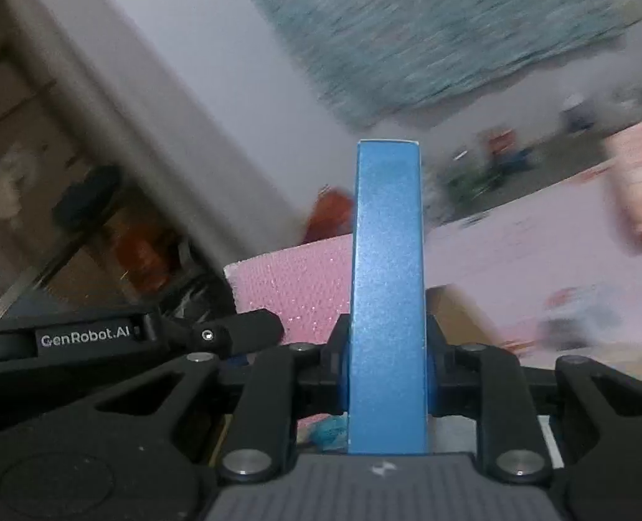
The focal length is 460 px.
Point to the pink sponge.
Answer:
[290,292]

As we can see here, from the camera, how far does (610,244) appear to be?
1.440 feet

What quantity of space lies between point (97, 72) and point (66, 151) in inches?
56.12

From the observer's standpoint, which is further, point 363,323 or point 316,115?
point 316,115

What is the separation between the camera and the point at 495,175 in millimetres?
1692

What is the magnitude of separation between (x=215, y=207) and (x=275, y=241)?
260 mm

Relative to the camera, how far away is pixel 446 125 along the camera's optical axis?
1.795 m

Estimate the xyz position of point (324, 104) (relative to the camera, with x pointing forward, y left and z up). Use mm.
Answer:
(1948, -7, 678)

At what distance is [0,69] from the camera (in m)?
2.403

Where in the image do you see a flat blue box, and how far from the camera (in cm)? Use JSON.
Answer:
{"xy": [387, 286], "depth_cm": 10.7}

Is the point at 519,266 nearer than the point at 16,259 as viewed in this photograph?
Yes

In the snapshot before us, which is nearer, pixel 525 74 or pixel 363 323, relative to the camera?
pixel 363 323

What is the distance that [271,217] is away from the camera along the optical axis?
169.3cm

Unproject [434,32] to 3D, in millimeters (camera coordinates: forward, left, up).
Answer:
(1521, -405, 840)

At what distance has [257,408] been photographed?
0.075 m

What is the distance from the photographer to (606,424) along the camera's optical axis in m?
0.059

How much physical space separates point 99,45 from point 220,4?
20.89 inches

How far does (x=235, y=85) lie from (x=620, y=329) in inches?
62.40

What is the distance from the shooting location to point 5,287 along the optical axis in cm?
230.4
